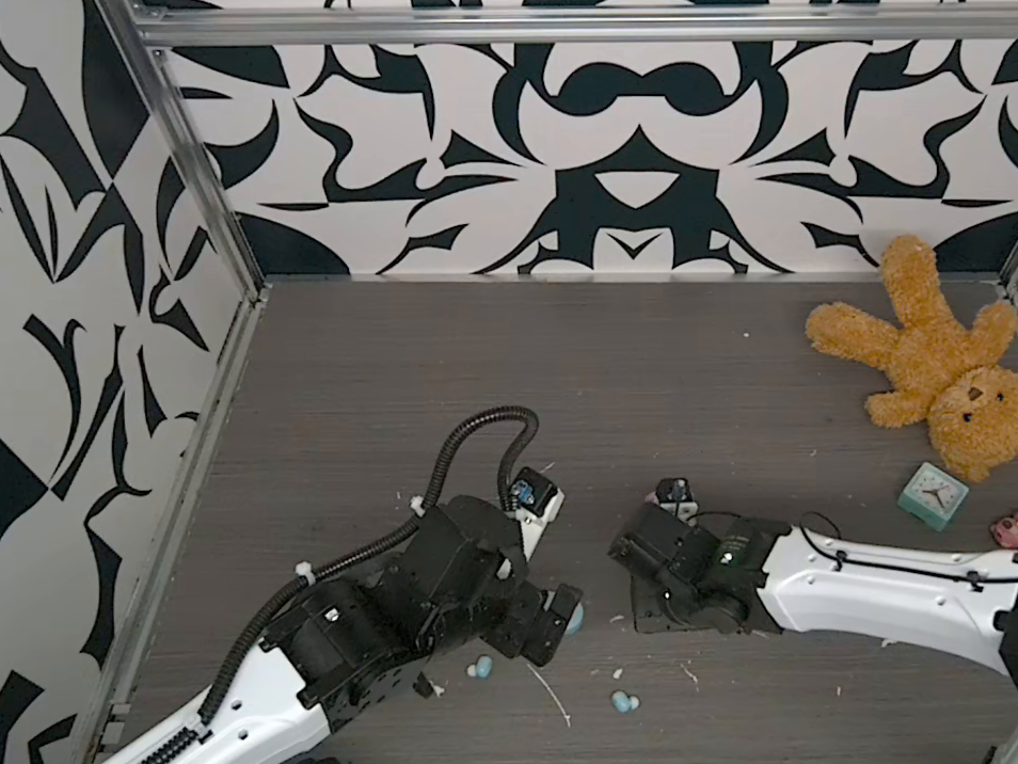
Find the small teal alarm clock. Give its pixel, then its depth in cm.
(931, 492), 99.1 cm
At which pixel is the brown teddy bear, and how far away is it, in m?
(984, 414), 0.981 m
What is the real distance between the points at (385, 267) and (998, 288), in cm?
96.7
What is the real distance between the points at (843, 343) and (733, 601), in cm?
57.5
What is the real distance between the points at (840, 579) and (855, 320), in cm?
59.8
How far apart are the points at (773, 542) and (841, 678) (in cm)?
34.2
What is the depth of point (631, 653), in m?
0.883
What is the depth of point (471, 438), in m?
0.545
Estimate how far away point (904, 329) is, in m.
1.097
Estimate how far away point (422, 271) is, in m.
1.273
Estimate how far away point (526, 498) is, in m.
0.661
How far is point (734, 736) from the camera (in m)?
0.835
